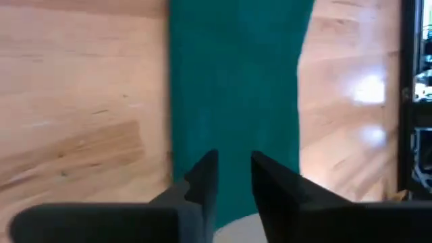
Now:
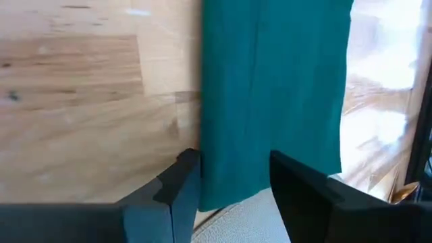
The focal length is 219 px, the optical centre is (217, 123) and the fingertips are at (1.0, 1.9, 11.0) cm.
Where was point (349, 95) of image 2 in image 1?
[315, 125]
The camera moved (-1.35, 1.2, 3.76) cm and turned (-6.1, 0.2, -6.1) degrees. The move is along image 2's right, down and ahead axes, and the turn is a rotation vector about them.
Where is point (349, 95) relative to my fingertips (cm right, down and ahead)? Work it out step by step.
In image 1: (315, 125)
Lens distortion: small
Without the rotation = (315, 125) rotated by (6.1, -0.2, 6.1) degrees = (315, 112)
Parallax in x = 315 − 349 = -34 px
Pixels from centre = 315 − 217 = 98 px
Depth = (focal length × move right − pixels from centre × move ahead) / parallax = (219 × (-1.35) − 98 × 3.76) / (-34) = (-295.65 − 368.48) / (-34) = -664.13 / (-34) = 19.5 cm
Right of the camera = (x − centre x) × depth / focal length = (349 − 217) × 19.5 / 219 = 11.8 cm
Down from the camera = (y − centre y) × depth / focal length = (95 − 123) × 19.5 / 219 = -2.5 cm
From the fingertips = (right, down, depth) − fingertips = (11.8, -2.5, 19.5) − (1.0, 1.9, 11.0) = (10.8, -4.4, 8.5) cm
Is that point where the fingertips would close? no
